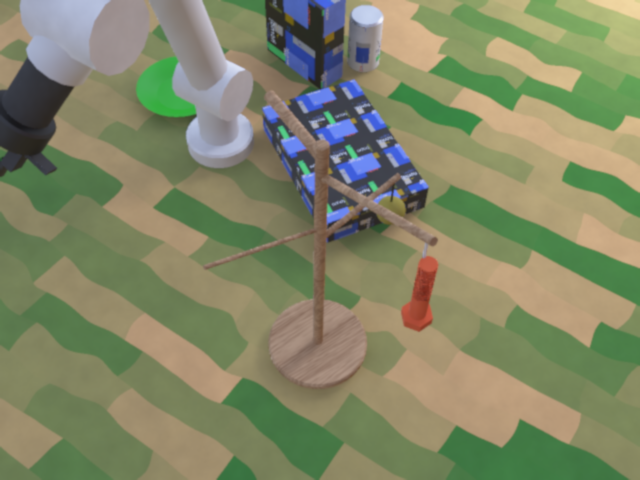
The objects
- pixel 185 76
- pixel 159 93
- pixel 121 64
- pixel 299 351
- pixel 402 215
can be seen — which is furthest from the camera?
pixel 159 93

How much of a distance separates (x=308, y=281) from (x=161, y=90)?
1.760 feet

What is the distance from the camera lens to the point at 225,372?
117.9 centimetres

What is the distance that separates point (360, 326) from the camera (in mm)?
1213

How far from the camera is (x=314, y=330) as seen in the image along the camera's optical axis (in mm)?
1159

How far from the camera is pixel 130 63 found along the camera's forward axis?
2.881ft

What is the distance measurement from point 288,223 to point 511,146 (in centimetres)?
46.0

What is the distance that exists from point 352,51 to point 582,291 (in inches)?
25.61

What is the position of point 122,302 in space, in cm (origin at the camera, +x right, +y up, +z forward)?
(-32.2, -10.2, 124.9)

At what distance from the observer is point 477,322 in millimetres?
1236

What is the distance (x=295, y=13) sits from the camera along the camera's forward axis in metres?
1.45

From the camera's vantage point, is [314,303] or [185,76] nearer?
[314,303]

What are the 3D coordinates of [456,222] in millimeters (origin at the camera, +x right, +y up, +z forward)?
(241, 31, 1353)

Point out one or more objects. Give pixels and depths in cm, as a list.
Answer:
- bolt [421,295]: 79.1 cm
- box [350,154]: 136.6 cm

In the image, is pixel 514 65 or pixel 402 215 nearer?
pixel 402 215

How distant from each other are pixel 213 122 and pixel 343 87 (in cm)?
27.1

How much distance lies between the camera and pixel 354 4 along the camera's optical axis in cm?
170.3

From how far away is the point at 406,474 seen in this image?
1090mm
